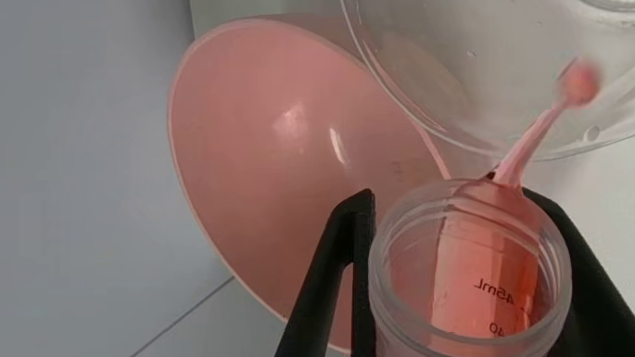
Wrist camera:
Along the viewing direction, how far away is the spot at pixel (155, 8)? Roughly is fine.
It's roughly 33 cm from the lens.
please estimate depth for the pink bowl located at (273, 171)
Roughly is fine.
Around 31 cm.
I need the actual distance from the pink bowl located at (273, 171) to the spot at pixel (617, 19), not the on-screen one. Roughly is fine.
It's about 17 cm.
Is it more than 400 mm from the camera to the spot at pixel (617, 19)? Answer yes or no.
no
